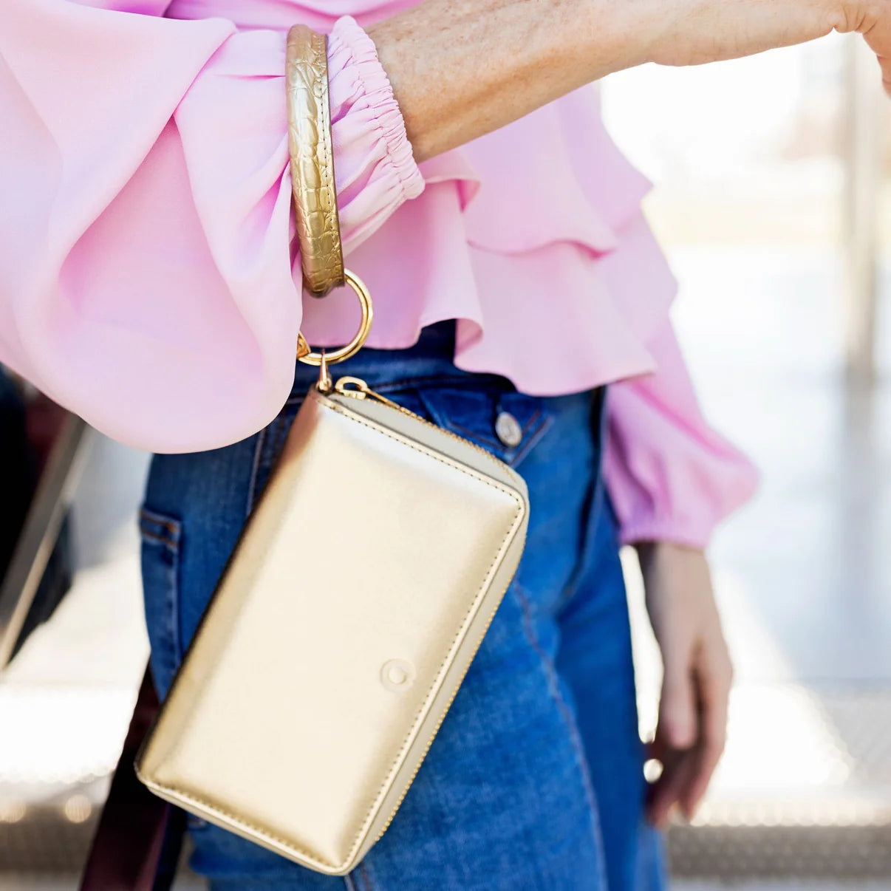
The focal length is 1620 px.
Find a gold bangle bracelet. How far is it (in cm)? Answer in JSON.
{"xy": [312, 161], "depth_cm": 59.4}
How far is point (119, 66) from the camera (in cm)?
60.1
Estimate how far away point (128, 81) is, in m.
0.601
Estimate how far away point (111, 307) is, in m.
0.615
